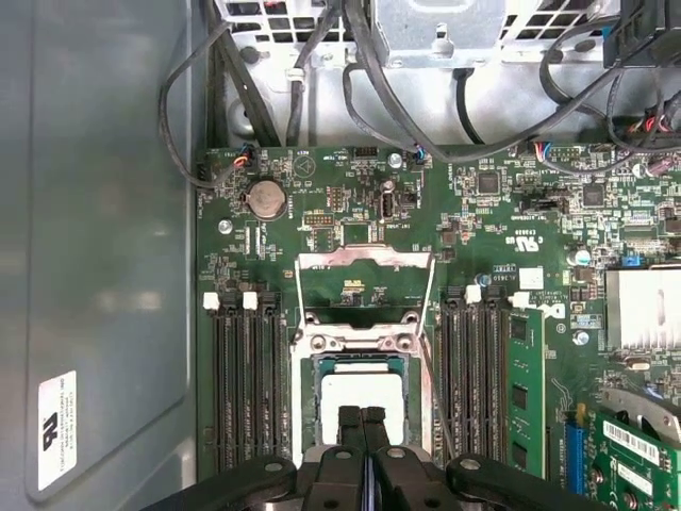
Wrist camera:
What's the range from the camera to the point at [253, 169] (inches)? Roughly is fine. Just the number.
9

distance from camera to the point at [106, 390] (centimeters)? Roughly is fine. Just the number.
15

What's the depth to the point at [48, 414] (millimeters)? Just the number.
120

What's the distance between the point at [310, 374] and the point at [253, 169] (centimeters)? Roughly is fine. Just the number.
12

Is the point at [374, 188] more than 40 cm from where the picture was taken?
Nope.

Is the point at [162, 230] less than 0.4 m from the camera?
Yep.

